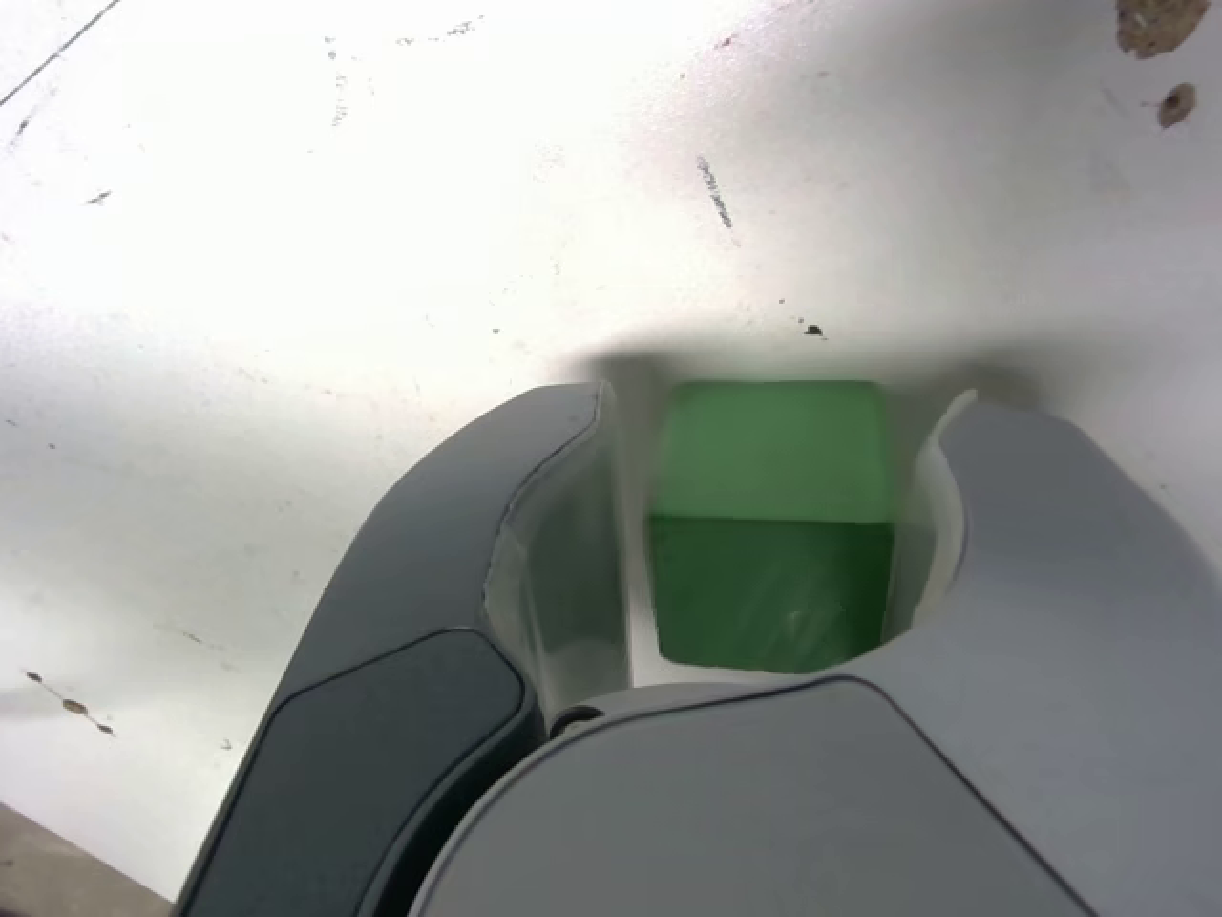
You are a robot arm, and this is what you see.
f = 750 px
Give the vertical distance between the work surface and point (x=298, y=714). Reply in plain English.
Point (x=298, y=714) is 9.5 cm above the work surface.
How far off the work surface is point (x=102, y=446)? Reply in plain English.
Relative to the work surface, the height of point (x=102, y=446) is 0.0 cm.
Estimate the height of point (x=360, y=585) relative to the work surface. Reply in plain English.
Measured up from the work surface, point (x=360, y=585) is at 7.9 cm.
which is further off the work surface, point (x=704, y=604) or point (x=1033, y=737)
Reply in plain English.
Of point (x=704, y=604) and point (x=1033, y=737), point (x=1033, y=737) is higher.
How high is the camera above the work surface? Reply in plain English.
The lens's height over the work surface is 12.8 cm.
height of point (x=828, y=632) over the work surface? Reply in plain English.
Measured up from the work surface, point (x=828, y=632) is at 4.3 cm.
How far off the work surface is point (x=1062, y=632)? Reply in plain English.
Measured up from the work surface, point (x=1062, y=632) is at 8.1 cm.
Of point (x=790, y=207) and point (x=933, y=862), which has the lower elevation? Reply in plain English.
Of point (x=790, y=207) and point (x=933, y=862), point (x=790, y=207) is lower.
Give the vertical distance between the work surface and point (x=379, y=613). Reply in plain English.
Measured up from the work surface, point (x=379, y=613) is at 8.3 cm.
